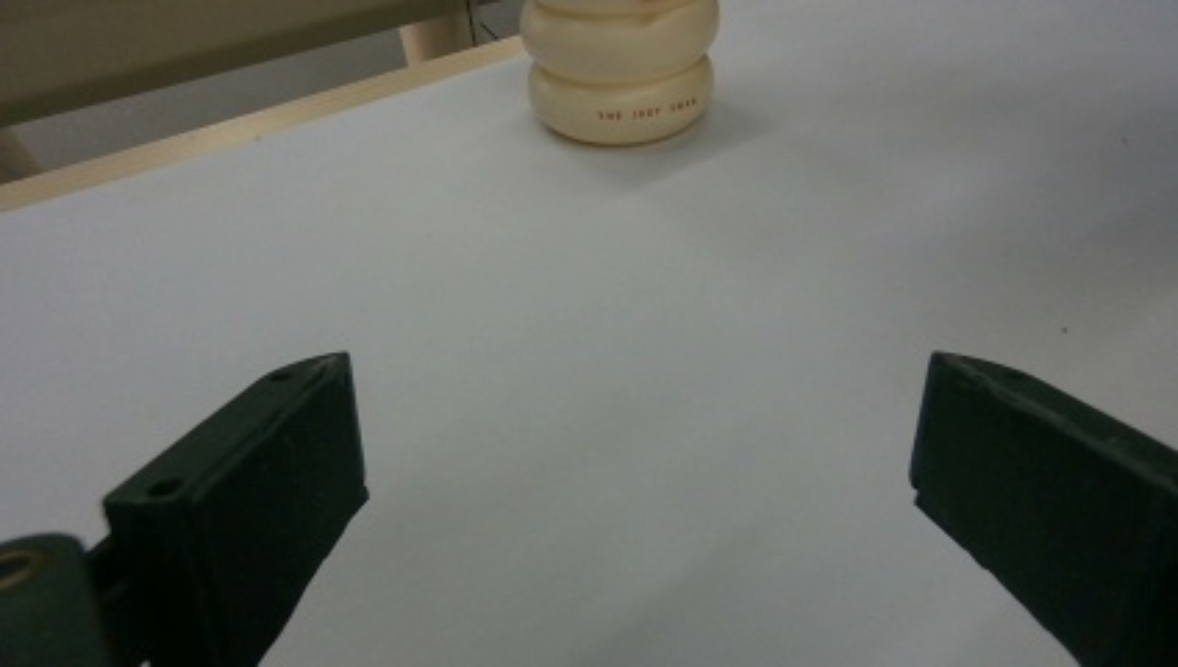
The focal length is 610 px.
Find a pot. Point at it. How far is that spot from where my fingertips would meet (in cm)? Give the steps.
Where the fingertips would meet: pixel (640, 374), depth: about 11.4 cm
Pot: pixel (620, 84), depth: about 29.5 cm
Ahead = object depth - fingertip depth = 29.5 - 11.4 = 18.1 cm
Right of the fingertips: about 0.6 cm
Down from the fingertips: about -13.0 cm
Straight-line distance = sqrt(ahead^2 + right^2 + down^2) = sqrt(18.1^2 + 0.6^2 + (-13.0)^2) = 22.3 cm
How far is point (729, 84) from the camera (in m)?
0.377
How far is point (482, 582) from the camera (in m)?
0.164
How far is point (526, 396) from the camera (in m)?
0.209
